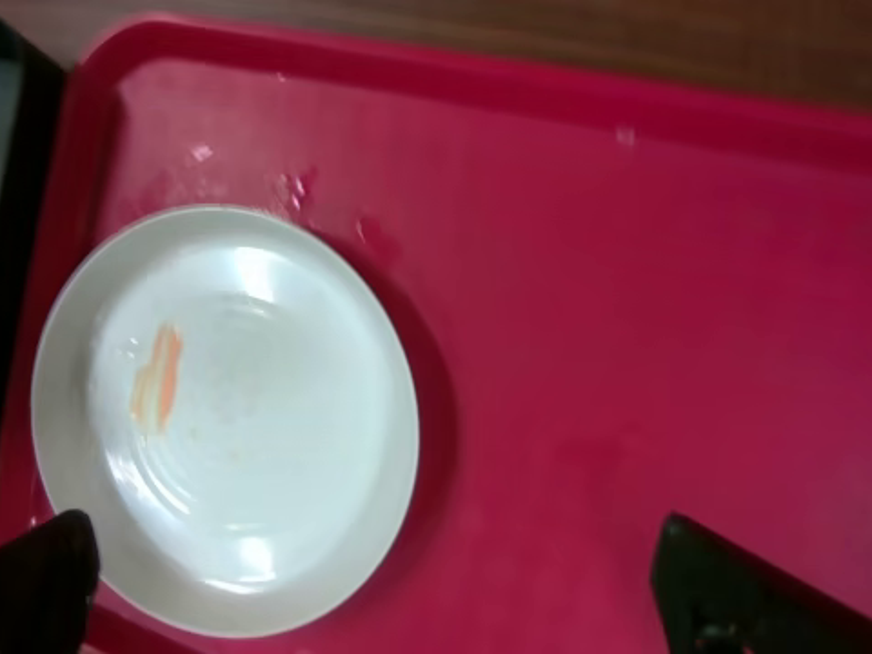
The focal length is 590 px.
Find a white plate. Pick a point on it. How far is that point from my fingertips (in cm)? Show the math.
Where the fingertips would meet: at (373, 541), depth ≈ 9.5 cm
White plate: at (244, 493), depth ≈ 27.0 cm
Forward = object depth - fingertip depth = 27.0 - 9.5 = 17.5 cm
Right of the fingertips ≈ -5.9 cm
Down from the fingertips ≈ 4.2 cm
Distance = √(forward² + right² + down²) = √(17.5² + (-5.9)² + 4.2²) = 18.9 cm
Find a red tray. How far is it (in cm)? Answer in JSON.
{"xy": [656, 257], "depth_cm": 22.6}
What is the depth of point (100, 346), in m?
0.288
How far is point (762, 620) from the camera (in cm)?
6.9
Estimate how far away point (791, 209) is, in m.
0.214
